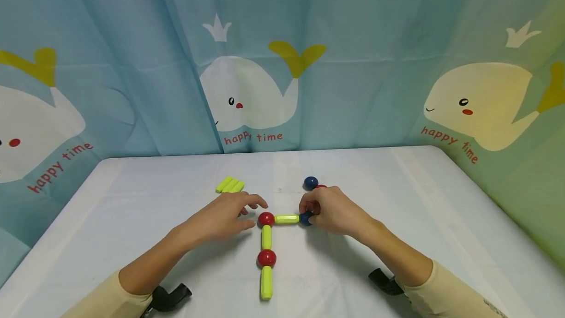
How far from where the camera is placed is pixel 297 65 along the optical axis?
47.6 cm

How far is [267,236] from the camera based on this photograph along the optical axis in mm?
430

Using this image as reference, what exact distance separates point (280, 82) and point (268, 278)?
1.447 feet

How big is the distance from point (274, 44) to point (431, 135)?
22.17 inches

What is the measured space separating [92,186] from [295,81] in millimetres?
575

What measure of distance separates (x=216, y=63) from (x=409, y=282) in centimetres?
53.1

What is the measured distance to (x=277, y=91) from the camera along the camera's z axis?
20.67 inches

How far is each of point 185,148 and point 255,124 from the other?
0.711 ft

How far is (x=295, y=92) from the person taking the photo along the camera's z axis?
0.528 metres

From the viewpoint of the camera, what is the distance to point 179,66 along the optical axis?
0.454 meters

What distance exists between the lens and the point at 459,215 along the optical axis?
1.665 feet

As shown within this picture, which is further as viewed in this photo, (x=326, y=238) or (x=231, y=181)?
(x=231, y=181)

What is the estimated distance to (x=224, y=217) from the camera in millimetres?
344

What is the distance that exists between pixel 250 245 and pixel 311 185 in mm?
206

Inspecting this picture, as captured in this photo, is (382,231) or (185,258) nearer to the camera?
(382,231)

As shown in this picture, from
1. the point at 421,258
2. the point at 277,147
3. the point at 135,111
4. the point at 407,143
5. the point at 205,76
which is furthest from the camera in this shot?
the point at 407,143

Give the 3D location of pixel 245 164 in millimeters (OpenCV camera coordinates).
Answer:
(-104, 17, 610)

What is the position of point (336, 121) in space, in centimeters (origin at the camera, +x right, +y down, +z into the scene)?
(14.8, -11.5, 60.3)

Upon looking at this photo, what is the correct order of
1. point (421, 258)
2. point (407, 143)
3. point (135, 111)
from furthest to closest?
point (407, 143), point (135, 111), point (421, 258)

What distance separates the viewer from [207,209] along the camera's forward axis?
0.349 m

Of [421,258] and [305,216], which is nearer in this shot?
[421,258]

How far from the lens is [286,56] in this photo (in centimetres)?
46.1

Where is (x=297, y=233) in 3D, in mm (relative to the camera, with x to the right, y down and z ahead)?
(30, 172, 460)
